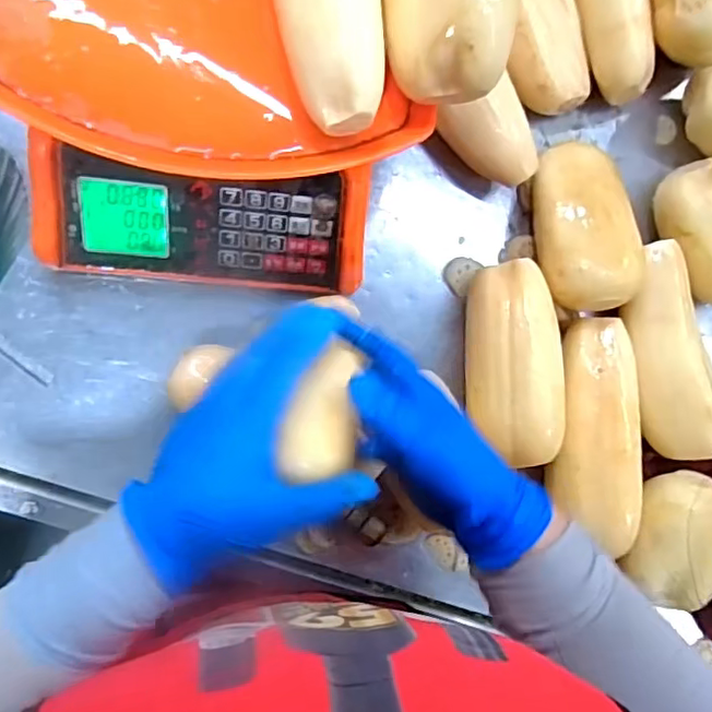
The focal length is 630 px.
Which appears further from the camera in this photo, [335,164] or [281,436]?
[335,164]

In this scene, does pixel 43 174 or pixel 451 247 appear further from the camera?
pixel 451 247

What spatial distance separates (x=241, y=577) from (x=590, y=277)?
1.162ft

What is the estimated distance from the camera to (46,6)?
0.38m

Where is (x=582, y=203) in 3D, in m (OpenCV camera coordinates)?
(0.181, -0.121, 0.507)

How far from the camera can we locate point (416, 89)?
377mm

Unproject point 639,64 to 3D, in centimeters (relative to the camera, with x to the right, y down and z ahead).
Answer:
(22.8, -23.4, 51.5)

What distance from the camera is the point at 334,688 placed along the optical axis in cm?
23.3

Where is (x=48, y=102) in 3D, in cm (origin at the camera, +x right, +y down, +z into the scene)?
(-18.0, -14.8, 37.0)

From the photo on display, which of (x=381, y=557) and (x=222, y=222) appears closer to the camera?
(x=222, y=222)

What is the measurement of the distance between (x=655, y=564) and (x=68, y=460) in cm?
47.7

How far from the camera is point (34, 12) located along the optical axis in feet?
1.24

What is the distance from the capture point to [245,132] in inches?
15.66

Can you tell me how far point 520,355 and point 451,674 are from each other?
0.908 feet

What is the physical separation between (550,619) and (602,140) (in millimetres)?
421

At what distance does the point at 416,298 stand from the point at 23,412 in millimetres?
322

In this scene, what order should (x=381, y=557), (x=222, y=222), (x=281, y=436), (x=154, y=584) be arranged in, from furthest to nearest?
1. (x=381, y=557)
2. (x=222, y=222)
3. (x=281, y=436)
4. (x=154, y=584)

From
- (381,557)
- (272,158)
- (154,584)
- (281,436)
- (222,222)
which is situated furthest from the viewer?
(381,557)

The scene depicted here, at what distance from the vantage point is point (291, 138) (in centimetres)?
40.4

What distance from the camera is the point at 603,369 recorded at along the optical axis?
50.4cm

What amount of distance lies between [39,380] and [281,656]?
32.8 centimetres

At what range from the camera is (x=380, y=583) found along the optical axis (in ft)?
1.71

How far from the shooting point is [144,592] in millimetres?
308
